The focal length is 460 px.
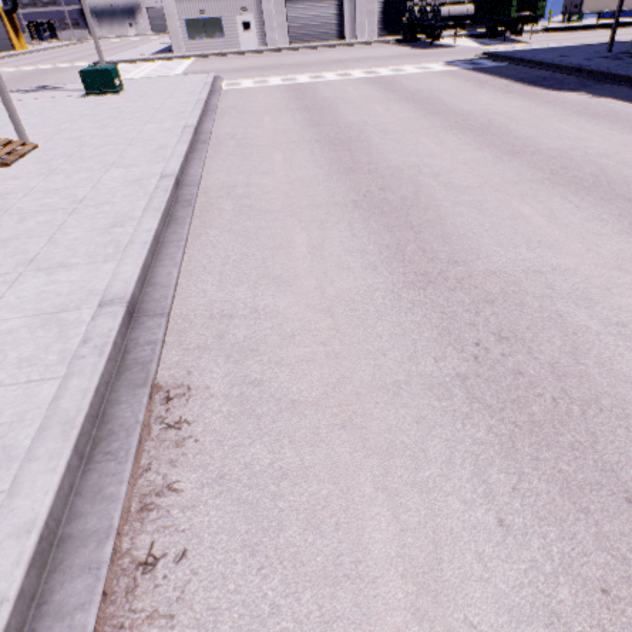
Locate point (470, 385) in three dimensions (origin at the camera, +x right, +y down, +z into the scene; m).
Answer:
(1.43, 0.64, 4.09)

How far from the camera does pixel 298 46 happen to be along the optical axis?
3983 cm

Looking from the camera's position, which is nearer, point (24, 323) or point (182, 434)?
point (182, 434)

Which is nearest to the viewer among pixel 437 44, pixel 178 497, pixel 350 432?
pixel 178 497

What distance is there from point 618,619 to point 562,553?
425mm

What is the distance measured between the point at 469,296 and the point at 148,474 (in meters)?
3.89

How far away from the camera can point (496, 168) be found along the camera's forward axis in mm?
9343

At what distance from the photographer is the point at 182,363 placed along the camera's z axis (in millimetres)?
4763

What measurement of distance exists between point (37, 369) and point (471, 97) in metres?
16.5

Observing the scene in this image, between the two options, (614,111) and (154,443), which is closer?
(154,443)

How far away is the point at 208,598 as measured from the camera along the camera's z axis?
9.02 feet

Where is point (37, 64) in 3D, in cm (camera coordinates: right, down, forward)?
(-2536, -2288, 4464)

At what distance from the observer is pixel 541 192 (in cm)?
801

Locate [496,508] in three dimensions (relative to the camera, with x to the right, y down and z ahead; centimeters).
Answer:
(126, 135, 304)

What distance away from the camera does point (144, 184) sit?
366 inches

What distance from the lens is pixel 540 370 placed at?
13.7ft

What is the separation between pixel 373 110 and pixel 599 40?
25797mm

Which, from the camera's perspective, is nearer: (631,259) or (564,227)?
(631,259)

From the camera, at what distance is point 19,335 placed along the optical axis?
5.00 m

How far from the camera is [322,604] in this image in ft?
8.68

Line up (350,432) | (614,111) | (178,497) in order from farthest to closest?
1. (614,111)
2. (350,432)
3. (178,497)

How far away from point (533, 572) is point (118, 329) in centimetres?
436

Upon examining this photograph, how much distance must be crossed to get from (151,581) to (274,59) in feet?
123
